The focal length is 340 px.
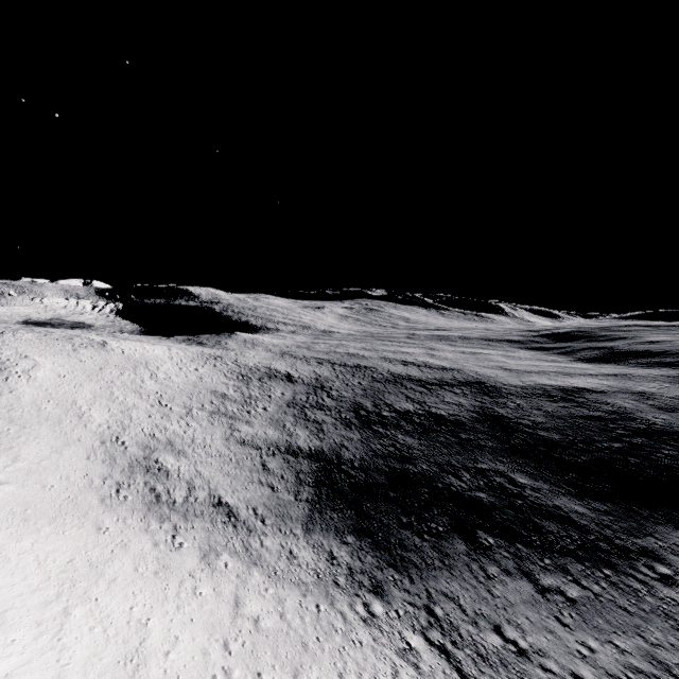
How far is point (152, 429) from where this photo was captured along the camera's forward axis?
43781 mm

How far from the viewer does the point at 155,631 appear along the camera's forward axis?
20.0 m

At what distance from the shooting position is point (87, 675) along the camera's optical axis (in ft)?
53.0

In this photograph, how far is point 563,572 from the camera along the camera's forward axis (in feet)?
90.6

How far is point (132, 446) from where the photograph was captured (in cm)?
3947

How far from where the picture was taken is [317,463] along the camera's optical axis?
44.9 meters

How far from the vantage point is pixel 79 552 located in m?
25.0

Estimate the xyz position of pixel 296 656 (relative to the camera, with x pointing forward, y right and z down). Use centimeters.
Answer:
(2056, -260, 1918)

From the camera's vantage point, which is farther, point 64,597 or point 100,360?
point 100,360

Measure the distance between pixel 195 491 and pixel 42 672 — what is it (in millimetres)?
20307

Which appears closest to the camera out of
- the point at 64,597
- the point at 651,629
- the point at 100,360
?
the point at 64,597

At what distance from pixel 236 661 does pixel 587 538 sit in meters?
30.9

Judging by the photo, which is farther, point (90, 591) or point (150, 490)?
point (150, 490)

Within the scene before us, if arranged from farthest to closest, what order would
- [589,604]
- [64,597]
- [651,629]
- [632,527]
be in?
[632,527] > [589,604] > [651,629] > [64,597]

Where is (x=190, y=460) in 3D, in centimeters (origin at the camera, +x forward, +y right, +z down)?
(4012, -1762, 1436)

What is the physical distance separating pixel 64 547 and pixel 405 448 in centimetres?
3818

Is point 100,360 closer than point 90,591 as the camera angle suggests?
No

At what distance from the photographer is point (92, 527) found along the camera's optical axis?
27.7 metres

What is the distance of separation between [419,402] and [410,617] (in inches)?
1676

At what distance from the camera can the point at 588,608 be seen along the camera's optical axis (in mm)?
24172

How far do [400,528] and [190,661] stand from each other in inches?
828

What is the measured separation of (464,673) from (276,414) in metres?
41.0

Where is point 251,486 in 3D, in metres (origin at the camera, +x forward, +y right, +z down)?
(38.78, -10.00, 16.79)
